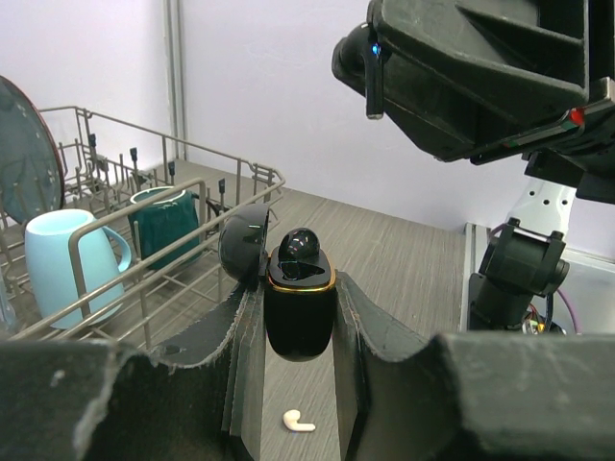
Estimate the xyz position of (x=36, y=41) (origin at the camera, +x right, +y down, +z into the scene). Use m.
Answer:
(-0.438, -0.307, 0.600)

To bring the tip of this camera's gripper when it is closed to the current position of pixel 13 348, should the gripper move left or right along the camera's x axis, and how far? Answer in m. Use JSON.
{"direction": "left", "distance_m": 0.023}

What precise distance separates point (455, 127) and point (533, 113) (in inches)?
1.18

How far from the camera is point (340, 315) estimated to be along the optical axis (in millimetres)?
106

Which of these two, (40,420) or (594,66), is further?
(594,66)

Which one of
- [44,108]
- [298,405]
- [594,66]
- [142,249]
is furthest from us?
[44,108]

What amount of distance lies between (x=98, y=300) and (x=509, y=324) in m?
0.49

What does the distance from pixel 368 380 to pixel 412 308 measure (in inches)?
19.64

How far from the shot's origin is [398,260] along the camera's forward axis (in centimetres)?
64.4

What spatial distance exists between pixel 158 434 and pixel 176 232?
45.0 cm

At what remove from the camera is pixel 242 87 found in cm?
85.2

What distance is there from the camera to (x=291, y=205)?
2.593 feet

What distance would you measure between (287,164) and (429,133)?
0.73 m

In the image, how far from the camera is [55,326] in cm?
37.7

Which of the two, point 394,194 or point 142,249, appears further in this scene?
point 394,194

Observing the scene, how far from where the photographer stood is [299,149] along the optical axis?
0.85 meters

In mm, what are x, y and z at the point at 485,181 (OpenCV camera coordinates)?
(346, -100, 733)

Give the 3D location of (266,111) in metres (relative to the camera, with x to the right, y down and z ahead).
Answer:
(-0.094, -0.272, 0.850)

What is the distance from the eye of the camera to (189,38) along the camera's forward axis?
857mm

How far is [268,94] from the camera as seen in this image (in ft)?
2.73

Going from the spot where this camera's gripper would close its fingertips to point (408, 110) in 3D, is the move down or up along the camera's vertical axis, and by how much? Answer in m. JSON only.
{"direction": "up", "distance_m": 0.066}

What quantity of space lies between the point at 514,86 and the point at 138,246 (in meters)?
0.45

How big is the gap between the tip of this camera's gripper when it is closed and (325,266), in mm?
22

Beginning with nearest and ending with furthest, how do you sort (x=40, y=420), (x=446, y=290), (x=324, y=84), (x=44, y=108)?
(x=40, y=420) → (x=446, y=290) → (x=44, y=108) → (x=324, y=84)

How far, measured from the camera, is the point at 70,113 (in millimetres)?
678

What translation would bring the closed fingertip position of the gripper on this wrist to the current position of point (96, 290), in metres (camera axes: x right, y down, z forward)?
(-0.148, 0.023, 0.119)

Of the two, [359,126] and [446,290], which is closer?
[446,290]
